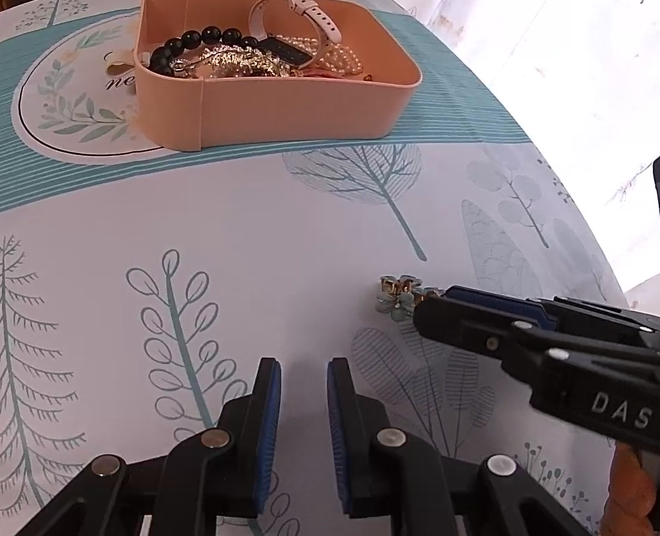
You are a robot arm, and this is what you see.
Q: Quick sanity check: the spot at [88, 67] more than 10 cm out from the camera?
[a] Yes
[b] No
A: [a]
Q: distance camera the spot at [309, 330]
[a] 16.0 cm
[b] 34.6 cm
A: [a]
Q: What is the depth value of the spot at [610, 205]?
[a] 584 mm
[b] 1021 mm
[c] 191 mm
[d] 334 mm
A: [d]
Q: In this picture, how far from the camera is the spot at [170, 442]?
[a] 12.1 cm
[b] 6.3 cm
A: [a]
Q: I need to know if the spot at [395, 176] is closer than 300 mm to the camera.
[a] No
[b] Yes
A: [b]
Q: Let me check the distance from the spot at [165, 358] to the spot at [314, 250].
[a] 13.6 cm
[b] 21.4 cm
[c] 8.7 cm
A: [c]
